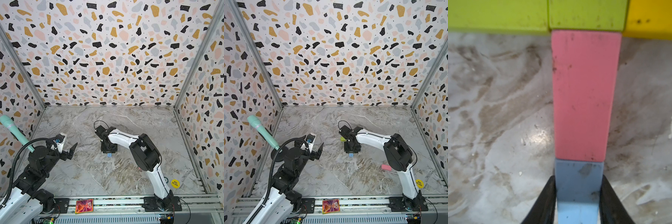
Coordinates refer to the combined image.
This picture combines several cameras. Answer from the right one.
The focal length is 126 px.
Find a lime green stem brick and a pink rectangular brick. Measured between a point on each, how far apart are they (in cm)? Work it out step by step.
Lime green stem brick: at (587, 15), depth ≈ 4.8 cm
Pink rectangular brick: at (583, 97), depth ≈ 5.9 cm
Difference in the image plane ≈ 2.8 cm
Depth difference = 5.9 − 4.8 = 1.1 cm
Straight-line distance = √(difference in the image plane² + depth difference²) = √(2.8² + 1.1²) = 3.0 cm
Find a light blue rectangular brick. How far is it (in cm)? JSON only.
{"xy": [578, 195], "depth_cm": 8.1}
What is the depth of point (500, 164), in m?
0.095
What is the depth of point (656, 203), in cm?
10.2
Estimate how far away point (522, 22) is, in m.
0.050
